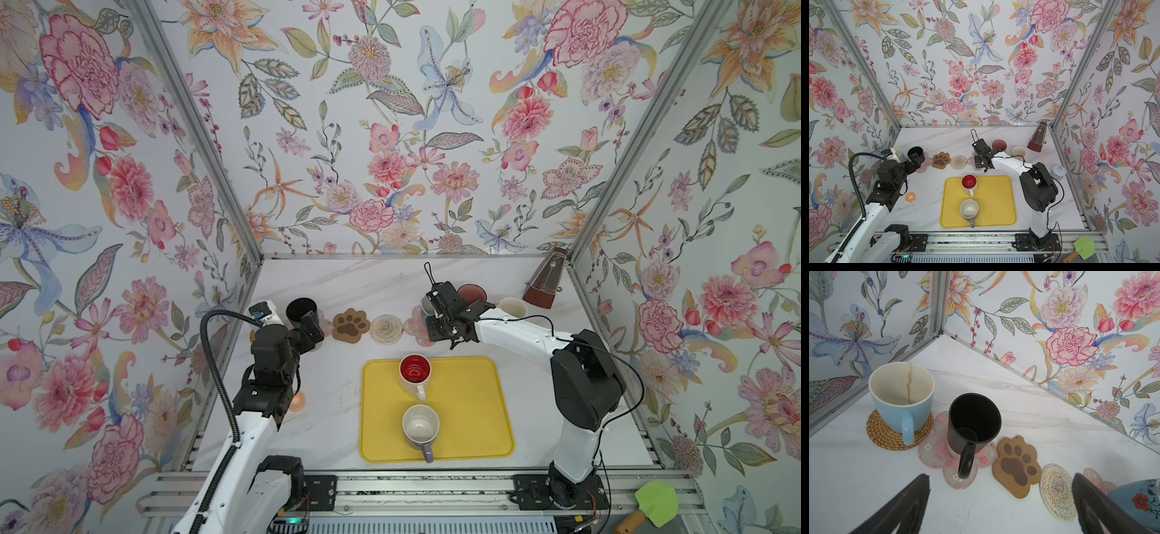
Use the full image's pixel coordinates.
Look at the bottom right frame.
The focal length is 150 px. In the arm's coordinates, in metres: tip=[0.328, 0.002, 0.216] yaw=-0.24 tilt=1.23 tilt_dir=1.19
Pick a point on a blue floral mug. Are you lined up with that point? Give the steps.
Blue floral mug: pixel (1134, 500)
Where the gripper would land if it went straight down: (950, 519)
Gap right in the image ≈ 0.317 m
Gap up in the image ≈ 0.026 m
Image right, in the arm's axes = (cos(yaw), sin(yaw)) = (cos(-0.24), sin(-0.24)) = (0.971, -0.238)
Image up, in the arm's axes = (-sin(yaw), cos(yaw)) = (0.238, 0.971)
Move = gap right · image right + gap up · image up = 0.317 · (0.971, -0.238) + 0.026 · (0.238, 0.971) = (0.314, -0.050) m
Goal = tip + move = (0.328, 0.002) + (0.314, -0.050) = (0.642, -0.048) m
Length of the move = √(0.314² + (-0.050)²) = 0.318 m
Lined up (within 0.02 m)? 0.318 ≥ 0.02, so no
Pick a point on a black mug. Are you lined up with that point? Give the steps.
Black mug: pixel (974, 419)
Where the gripper would land if it went straight down: (950, 519)
Gap right in the image ≈ 0.010 m
Gap up in the image ≈ 0.151 m
Image right, in the arm's axes = (cos(yaw), sin(yaw)) = (cos(-0.24), sin(-0.24)) = (0.971, -0.238)
Image up, in the arm's axes = (-sin(yaw), cos(yaw)) = (0.238, 0.971)
Move = gap right · image right + gap up · image up = 0.010 · (0.971, -0.238) + 0.151 · (0.238, 0.971) = (0.046, 0.144) m
Goal = tip + move = (0.328, 0.002) + (0.046, 0.144) = (0.374, 0.146) m
Length of the move = √(0.046² + 0.144²) = 0.151 m
Lined up (within 0.02 m)? 0.151 ≥ 0.02, so no
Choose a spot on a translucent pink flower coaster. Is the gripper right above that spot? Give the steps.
Translucent pink flower coaster: pixel (931, 451)
Where the gripper would land if it went straight down: (950, 519)
Gap right in the image ≈ -0.056 m
Gap up in the image ≈ 0.095 m
Image right, in the arm's axes = (cos(yaw), sin(yaw)) = (cos(-0.24), sin(-0.24)) = (0.971, -0.238)
Image up, in the arm's axes = (-sin(yaw), cos(yaw)) = (0.238, 0.971)
Move = gap right · image right + gap up · image up = -0.056 · (0.971, -0.238) + 0.095 · (0.238, 0.971) = (-0.032, 0.106) m
Goal = tip + move = (0.328, 0.002) + (-0.032, 0.106) = (0.296, 0.108) m
Length of the move = √((-0.032)² + 0.106²) = 0.111 m
Lined up (within 0.02 m)? 0.111 ≥ 0.02, so no
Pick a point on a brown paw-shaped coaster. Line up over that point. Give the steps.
Brown paw-shaped coaster: pixel (1016, 467)
Where the gripper would land if it went straight down: (950, 519)
Gap right in the image ≈ 0.124 m
Gap up in the image ≈ 0.088 m
Image right, in the arm's axes = (cos(yaw), sin(yaw)) = (cos(-0.24), sin(-0.24)) = (0.971, -0.238)
Image up, in the arm's axes = (-sin(yaw), cos(yaw)) = (0.238, 0.971)
Move = gap right · image right + gap up · image up = 0.124 · (0.971, -0.238) + 0.088 · (0.238, 0.971) = (0.141, 0.056) m
Goal = tip + move = (0.328, 0.002) + (0.141, 0.056) = (0.469, 0.058) m
Length of the move = √(0.141² + 0.056²) = 0.152 m
Lined up before the move (within 0.02 m)? 0.152 ≥ 0.02, so no
